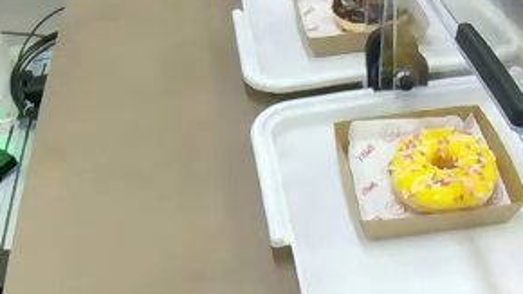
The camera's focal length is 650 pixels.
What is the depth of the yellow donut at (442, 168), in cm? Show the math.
Physical size ≈ 9.2 cm
Edges: (390, 171), (496, 171)
Size in pixels = 496 - 390 = 106 px
Depth = focal length * physical size / size in pixels = 650 * 9.2 / 106 = 56.4 cm
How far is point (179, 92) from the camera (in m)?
0.72
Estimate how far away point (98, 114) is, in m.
0.71
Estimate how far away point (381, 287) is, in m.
0.49
